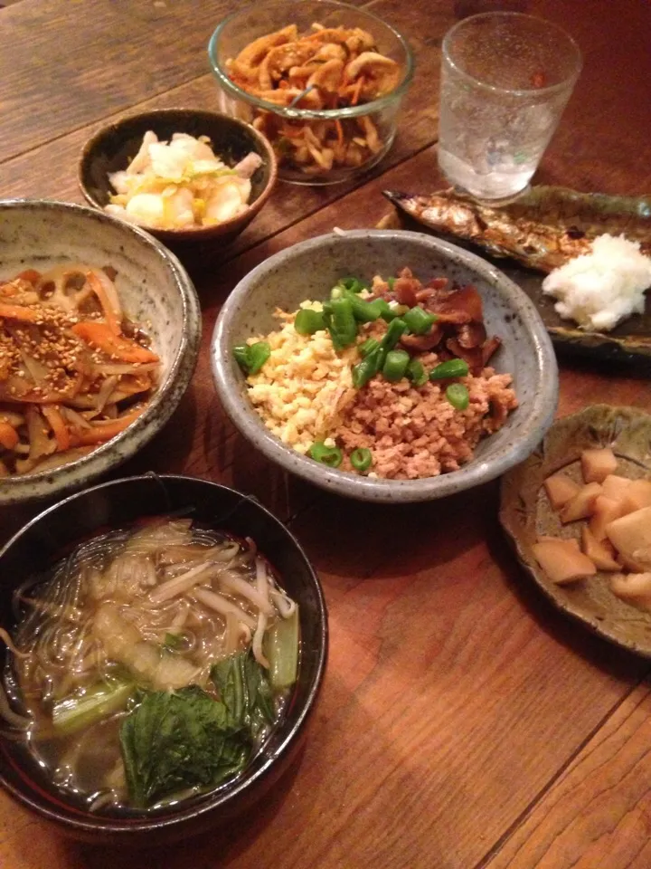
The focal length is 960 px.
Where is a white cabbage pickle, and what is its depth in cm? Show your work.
Pixel: (180, 185)
Edge pixels: (113, 188), (250, 177)
Apparent span = sqrt((250 - 113)^2 + (188 - 177)^2) = 137 px
True span ≈ 7.1 cm
Depth = focal length * true span / apparent span = 960 * 7.1 / 137 = 49.8 cm
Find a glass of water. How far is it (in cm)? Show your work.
Pixel: (502, 99)
Edge pixels: (476, 196), (525, 15)
Apparent span = sqrt((525 - 476)^2 + (196 - 15)^2) = 188 px
True span ≈ 11.0 cm
Depth = focal length * true span / apparent span = 960 * 11.0 / 188 = 56.2 cm
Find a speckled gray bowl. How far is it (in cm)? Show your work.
Pixel: (385, 260)
Edge pixels: (225, 306), (556, 393)
Apparent span = sqrt((556 - 225)^2 + (393 - 306)^2) = 342 px
True span ≈ 15.8 cm
Depth = focal length * true span / apparent span = 960 * 15.8 / 342 = 44.4 cm
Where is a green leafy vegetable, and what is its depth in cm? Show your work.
Pixel: (196, 732)
Edge pixels: (127, 781), (268, 682)
Apparent span = sqrt((268 - 127)^2 + (781 - 682)^2) = 172 px
True span ≈ 6.1 cm
Depth = focal length * true span / apparent span = 960 * 6.1 / 172 = 34.0 cm
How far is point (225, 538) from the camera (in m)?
0.388
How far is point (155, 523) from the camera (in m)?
0.386
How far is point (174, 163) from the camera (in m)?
0.499
